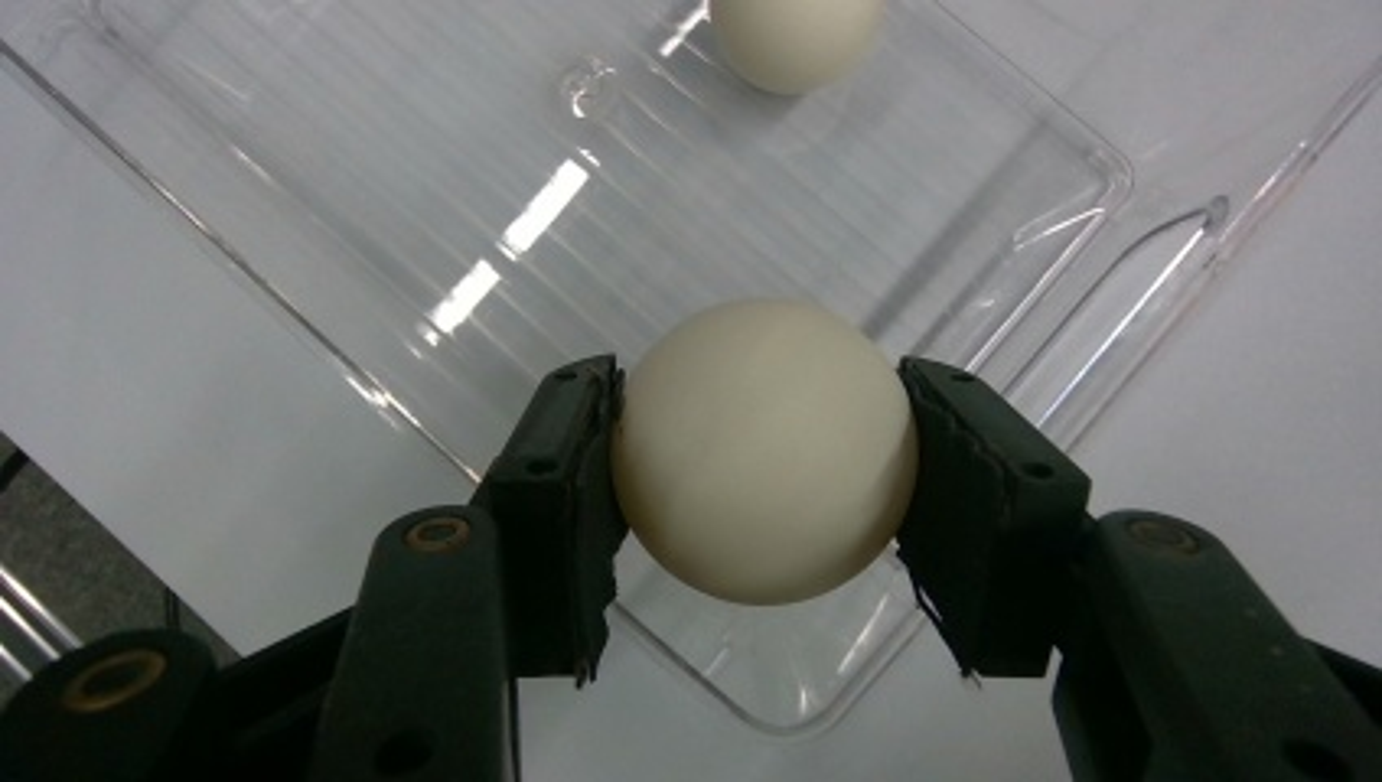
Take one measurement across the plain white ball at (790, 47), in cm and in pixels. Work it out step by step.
Actual size ≈ 3.3 cm
Edge pixels: (721, 47), (868, 47)
Apparent size = 868 - 721 = 147 px
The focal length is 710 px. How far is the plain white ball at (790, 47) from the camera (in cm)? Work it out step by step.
Distance from the camera = focal length × actual size / apparent size = 710 × 3.3 / 147 = 15.9 cm
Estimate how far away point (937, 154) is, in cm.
18.7
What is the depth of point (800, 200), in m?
0.188
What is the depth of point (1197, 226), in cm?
18.5
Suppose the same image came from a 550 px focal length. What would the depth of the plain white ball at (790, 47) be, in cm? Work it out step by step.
Distance from the camera = focal length × actual size / apparent size = 550 × 3.3 / 147 = 12.3 cm
